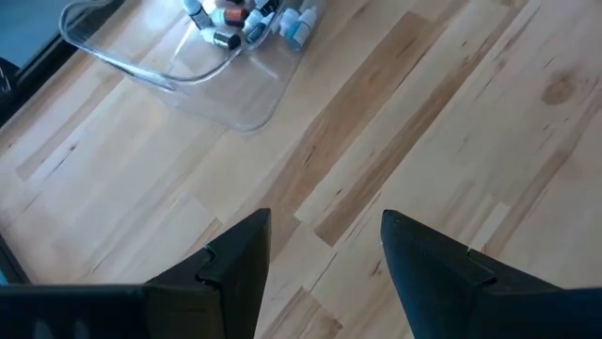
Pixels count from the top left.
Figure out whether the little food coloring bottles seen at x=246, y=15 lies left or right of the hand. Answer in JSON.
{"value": "left"}

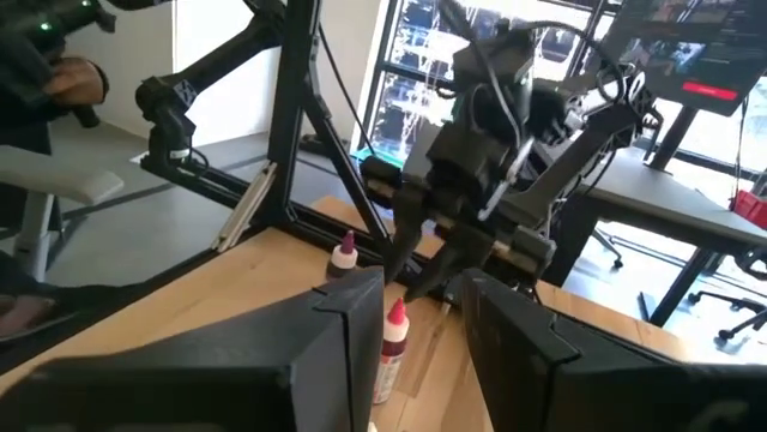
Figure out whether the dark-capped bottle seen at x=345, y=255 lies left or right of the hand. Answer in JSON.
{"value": "left"}

